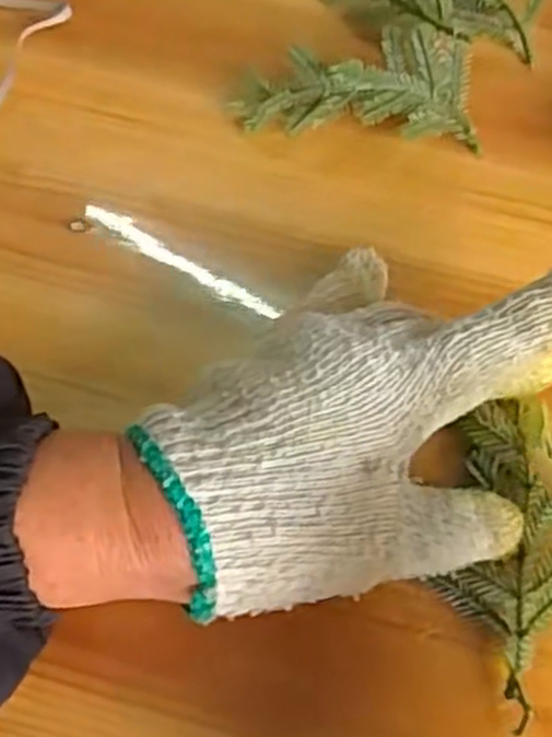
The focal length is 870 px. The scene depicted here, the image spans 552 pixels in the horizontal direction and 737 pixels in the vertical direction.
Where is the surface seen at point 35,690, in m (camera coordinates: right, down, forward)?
(-0.079, 0.106, 0.300)

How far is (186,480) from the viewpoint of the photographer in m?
0.262

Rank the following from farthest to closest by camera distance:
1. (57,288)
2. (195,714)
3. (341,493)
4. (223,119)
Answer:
1. (223,119)
2. (57,288)
3. (195,714)
4. (341,493)

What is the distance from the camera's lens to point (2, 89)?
0.438 meters

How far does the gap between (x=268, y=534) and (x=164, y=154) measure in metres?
0.232

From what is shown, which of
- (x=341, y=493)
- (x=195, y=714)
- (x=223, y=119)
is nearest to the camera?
(x=341, y=493)

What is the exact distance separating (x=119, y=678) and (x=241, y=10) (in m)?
0.353

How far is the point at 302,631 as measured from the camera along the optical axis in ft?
1.010

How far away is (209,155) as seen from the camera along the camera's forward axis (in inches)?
16.76

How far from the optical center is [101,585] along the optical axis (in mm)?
265

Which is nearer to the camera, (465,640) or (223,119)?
(465,640)

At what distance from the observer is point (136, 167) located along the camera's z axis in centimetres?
42.2

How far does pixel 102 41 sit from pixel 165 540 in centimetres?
31.0

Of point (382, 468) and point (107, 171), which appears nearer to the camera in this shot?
point (382, 468)

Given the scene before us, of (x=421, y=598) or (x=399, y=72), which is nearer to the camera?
(x=421, y=598)

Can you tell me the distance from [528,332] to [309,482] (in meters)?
0.093

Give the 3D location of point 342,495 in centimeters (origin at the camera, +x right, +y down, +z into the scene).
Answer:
(2.0, 3.9, 26.7)

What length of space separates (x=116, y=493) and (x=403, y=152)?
0.774 feet

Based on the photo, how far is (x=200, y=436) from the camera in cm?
27.3

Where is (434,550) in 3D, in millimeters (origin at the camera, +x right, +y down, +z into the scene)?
(53, 61, 290)

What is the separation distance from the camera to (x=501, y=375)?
11.49 inches

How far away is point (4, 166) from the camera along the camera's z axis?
0.420m

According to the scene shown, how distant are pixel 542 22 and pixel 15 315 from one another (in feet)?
1.039
